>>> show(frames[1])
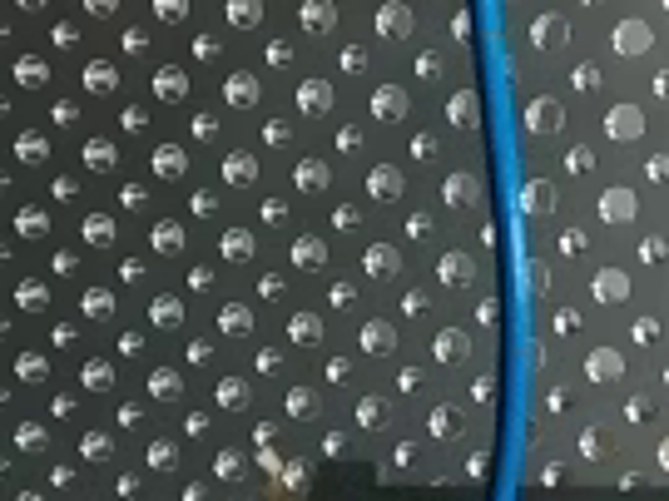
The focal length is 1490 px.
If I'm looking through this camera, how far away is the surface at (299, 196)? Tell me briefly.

15 in or so.

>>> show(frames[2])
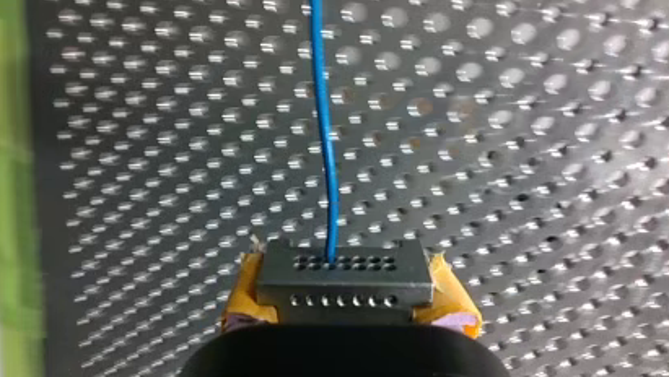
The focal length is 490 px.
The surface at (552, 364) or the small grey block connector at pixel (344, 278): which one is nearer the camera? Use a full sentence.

The small grey block connector at pixel (344, 278) is closer to the camera.

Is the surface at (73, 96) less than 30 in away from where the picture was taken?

Yep.

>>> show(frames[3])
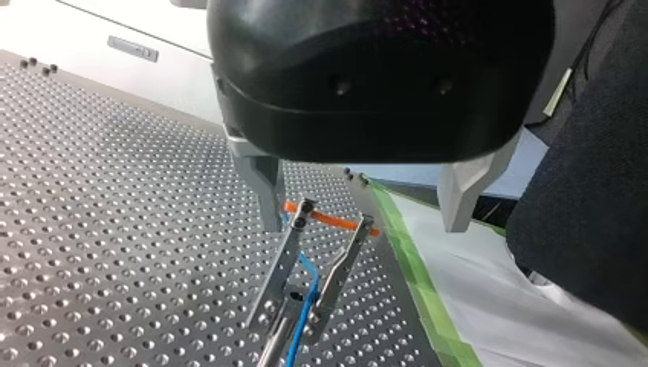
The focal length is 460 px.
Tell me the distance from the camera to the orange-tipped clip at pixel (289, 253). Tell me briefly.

Looks like 7 in.

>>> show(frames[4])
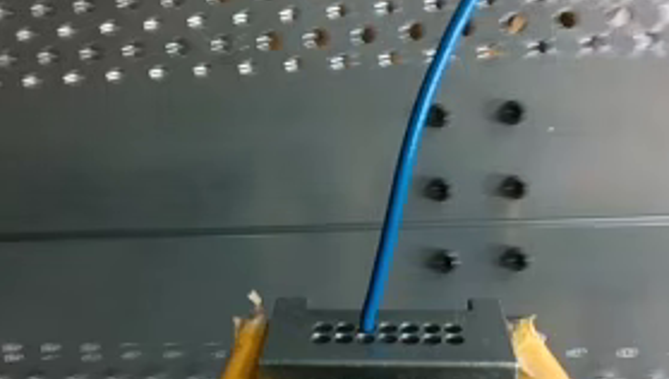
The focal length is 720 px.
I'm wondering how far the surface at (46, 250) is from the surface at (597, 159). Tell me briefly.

Approximately 10 in.

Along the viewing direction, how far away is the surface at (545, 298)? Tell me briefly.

Estimated at 12 in.

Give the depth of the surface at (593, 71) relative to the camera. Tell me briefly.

Looks like 11 in.

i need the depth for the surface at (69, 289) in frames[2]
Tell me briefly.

14 in from the camera.

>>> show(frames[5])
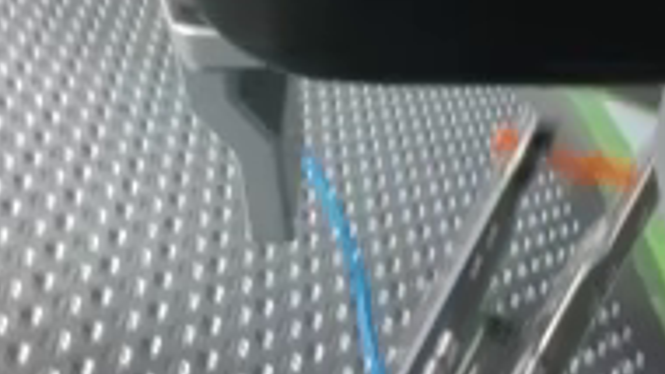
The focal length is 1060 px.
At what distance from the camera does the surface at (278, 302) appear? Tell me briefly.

The surface at (278, 302) sits about 17 in away.

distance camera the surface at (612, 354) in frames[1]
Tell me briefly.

14 in from the camera.

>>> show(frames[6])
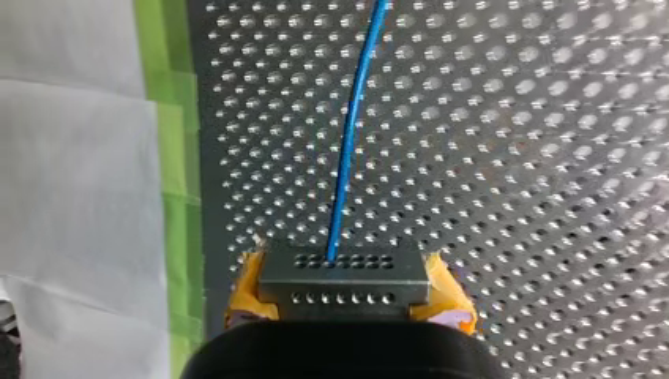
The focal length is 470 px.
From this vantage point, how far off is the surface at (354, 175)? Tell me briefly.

About 15 in.

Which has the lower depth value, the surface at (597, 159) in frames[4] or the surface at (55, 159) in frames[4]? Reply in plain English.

The surface at (597, 159) in frames[4], by the look of it.

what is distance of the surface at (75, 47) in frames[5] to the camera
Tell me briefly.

22 in, roughly.

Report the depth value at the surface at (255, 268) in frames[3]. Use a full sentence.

The camera is 17 in from the surface at (255, 268) in frames[3].

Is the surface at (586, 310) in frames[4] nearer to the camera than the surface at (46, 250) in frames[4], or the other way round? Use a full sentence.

It looks like the surface at (586, 310) in frames[4] is nearer.

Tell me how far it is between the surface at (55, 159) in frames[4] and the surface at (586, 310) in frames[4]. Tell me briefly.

Looks like 9 in.

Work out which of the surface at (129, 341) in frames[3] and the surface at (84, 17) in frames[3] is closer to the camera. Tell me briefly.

The surface at (129, 341) in frames[3] is the nearer one.

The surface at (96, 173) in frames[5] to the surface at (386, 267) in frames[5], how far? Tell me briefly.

It's about 5 in.

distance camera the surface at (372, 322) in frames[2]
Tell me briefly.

Maybe 5 in.

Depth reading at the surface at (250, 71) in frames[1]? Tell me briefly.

15 in from the camera.

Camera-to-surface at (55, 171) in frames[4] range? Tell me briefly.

13 in, roughly.

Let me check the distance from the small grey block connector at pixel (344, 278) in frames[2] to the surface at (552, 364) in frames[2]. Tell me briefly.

It comes to 9 in.

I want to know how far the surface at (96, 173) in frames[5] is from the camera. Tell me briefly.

Somewhere near 18 in.

